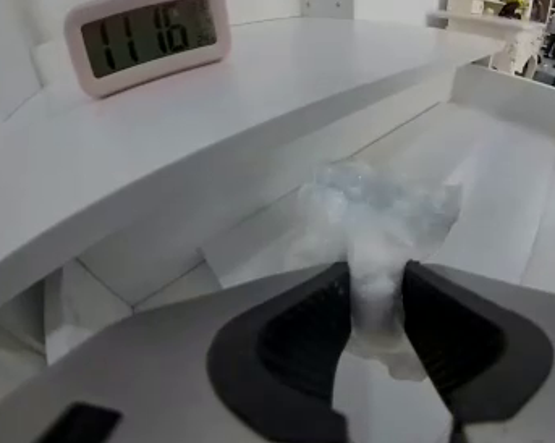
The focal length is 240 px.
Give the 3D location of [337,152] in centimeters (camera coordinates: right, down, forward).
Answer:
(6.0, -7.1, 24.4)

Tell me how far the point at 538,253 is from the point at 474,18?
1163 millimetres

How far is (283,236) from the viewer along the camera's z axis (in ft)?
0.676

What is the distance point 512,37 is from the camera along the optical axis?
47.8cm

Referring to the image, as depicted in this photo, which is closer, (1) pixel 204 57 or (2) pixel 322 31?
(1) pixel 204 57

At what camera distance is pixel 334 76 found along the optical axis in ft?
0.435

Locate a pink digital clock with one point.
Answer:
[151,34]

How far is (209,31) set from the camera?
18.3 centimetres

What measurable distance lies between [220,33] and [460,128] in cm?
32.5

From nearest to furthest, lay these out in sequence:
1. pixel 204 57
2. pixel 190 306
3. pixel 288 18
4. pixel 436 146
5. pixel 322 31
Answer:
pixel 190 306
pixel 204 57
pixel 436 146
pixel 322 31
pixel 288 18

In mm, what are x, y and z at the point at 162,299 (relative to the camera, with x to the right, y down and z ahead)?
(-93, 64, 210)

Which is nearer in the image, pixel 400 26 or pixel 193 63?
pixel 193 63

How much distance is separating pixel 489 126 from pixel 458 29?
965 mm

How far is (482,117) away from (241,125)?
0.391m

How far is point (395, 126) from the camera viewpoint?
0.280 meters

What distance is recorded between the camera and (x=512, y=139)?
0.218 metres

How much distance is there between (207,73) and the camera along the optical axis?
0.184 m

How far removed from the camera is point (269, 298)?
84 millimetres
